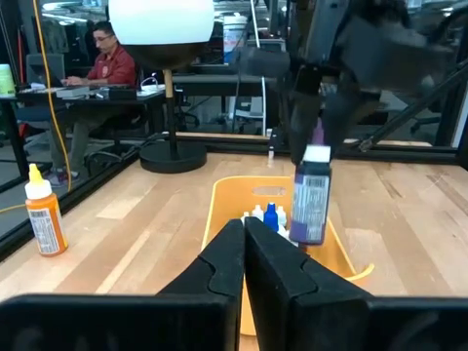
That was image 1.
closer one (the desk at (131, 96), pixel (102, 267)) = Pixel (102, 267)
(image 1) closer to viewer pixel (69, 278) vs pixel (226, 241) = Pixel (226, 241)
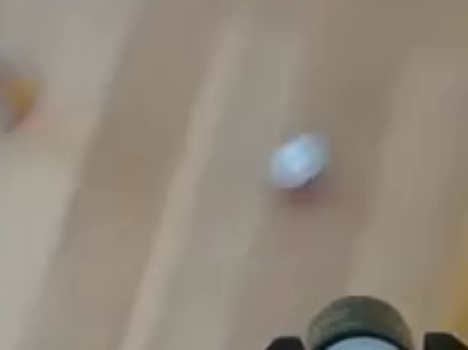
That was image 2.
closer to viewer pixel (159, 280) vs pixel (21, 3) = Pixel (159, 280)
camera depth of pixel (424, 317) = 32 centimeters
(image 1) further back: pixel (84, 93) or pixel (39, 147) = Pixel (39, 147)
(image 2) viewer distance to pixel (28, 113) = 38 centimeters
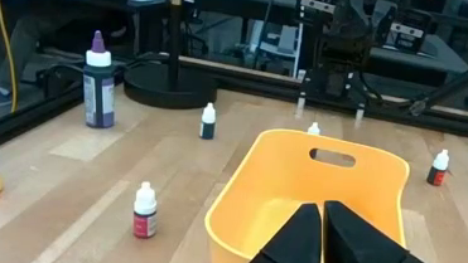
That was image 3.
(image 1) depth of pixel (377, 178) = 65 centimeters
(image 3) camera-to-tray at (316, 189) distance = 42 centimeters
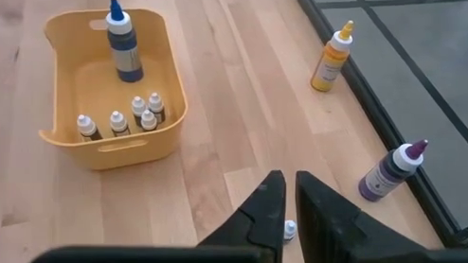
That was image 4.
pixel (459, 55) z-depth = 195 centimeters
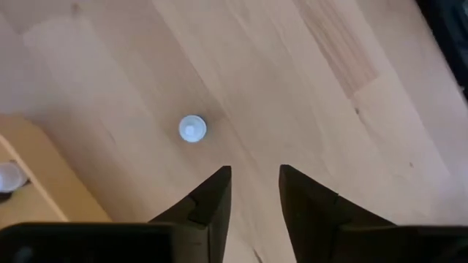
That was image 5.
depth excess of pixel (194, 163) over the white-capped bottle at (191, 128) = 4 centimeters
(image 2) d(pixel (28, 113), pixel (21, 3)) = 6 centimeters
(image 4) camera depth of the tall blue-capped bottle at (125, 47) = 40 centimeters
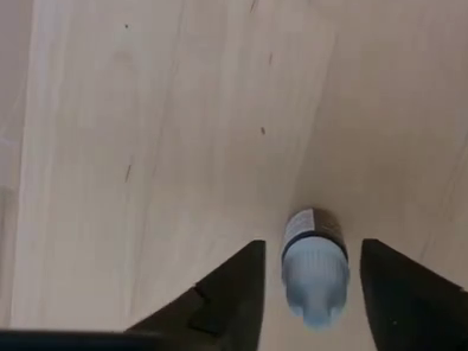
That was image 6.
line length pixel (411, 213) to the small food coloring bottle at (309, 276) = 5 centimeters
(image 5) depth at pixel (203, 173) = 19 centimeters
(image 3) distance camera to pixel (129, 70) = 72 centimeters
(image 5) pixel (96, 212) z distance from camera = 17 centimeters
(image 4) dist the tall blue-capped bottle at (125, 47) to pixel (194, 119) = 12 centimeters
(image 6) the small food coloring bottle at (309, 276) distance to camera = 9 centimeters
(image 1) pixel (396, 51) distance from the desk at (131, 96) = 186 centimeters
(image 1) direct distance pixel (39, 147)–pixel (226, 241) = 370 centimeters
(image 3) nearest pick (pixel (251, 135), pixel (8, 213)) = Pixel (8, 213)
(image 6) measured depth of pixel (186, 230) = 13 centimeters
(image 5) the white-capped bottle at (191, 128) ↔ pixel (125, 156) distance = 7 centimeters
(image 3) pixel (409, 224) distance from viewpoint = 42 centimeters
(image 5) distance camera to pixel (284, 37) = 19 centimeters
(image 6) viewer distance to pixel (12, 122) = 13 centimeters
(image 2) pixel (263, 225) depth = 35 centimeters
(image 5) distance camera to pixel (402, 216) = 21 centimeters
